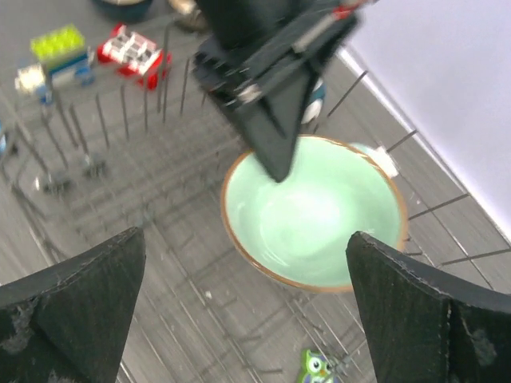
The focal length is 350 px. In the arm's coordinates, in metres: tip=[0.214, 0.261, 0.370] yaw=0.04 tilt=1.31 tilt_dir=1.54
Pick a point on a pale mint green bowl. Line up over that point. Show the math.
Pale mint green bowl: pixel (292, 219)
Going straight down, the gripper lands at: (179, 316)
Offset right in the picture ≈ 0.059 m
Offset up in the picture ≈ 0.047 m
Picture right, in the arm's axes = (cos(yaw), sin(yaw)) = (cos(0.04), sin(0.04)) = (0.999, 0.040)
Picture up, in the arm's axes = (-sin(yaw), cos(yaw)) = (-0.040, 0.999)
Move = offset right × picture right + offset up × picture up = 0.059 × (0.999, 0.040) + 0.047 × (-0.040, 0.999) = (0.057, 0.049) m
New position = tip + move = (0.214, 0.261) + (0.057, 0.049) = (0.271, 0.310) m
Distance to move = √(0.057² + 0.049²) = 0.075 m
Lined up already (within 0.02 m)? 0.075 ≥ 0.02, so no
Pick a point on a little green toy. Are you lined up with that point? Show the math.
Little green toy: pixel (316, 366)
Going straight down, the gripper lands at: (179, 316)
Offset right in the picture ≈ 0.188 m
Offset up in the picture ≈ -0.063 m
Picture right, in the arm's axes = (cos(yaw), sin(yaw)) = (cos(0.04), sin(0.04)) = (0.999, 0.040)
Picture up, in the arm's axes = (-sin(yaw), cos(yaw)) = (-0.040, 0.999)
Move = offset right × picture right + offset up × picture up = 0.188 × (0.999, 0.040) + (-0.063) × (-0.040, 0.999) = (0.190, -0.055) m
New position = tip + move = (0.214, 0.261) + (0.190, -0.055) = (0.404, 0.206) m
Distance to move = √(0.190² + (-0.055)²) = 0.198 m
Lined up (within 0.02 m)? 0.198 ≥ 0.02, so no
